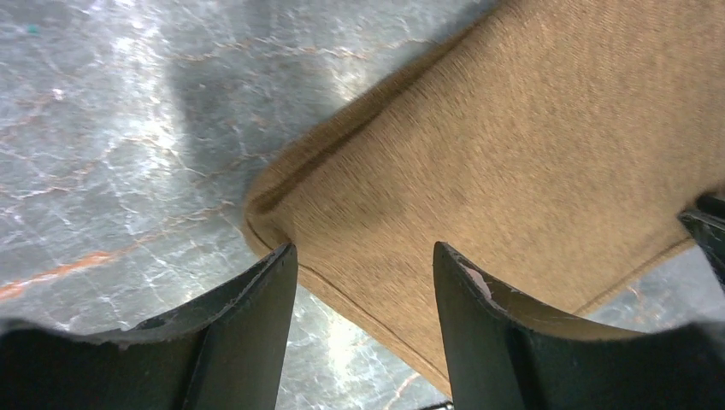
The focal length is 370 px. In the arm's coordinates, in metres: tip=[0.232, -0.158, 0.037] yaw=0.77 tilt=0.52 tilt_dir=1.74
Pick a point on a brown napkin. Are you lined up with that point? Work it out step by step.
Brown napkin: at (532, 155)
Where the gripper would land: (346, 223)
Gap right in the image ≈ 0.097 m
Gap up in the image ≈ 0.023 m
Image right, in the arm's axes = (cos(yaw), sin(yaw)) = (cos(0.77), sin(0.77)) = (0.718, 0.696)
Image up, in the arm's axes = (-sin(yaw), cos(yaw)) = (-0.696, 0.718)
Move = gap right × image right + gap up × image up = 0.097 × (0.718, 0.696) + 0.023 × (-0.696, 0.718) = (0.054, 0.084) m
Target = tip + move = (0.232, -0.158) + (0.054, 0.084) = (0.286, -0.074) m
Length of the move = √(0.054² + 0.084²) = 0.100 m
Lined up (within 0.02 m)? 0.100 ≥ 0.02, so no
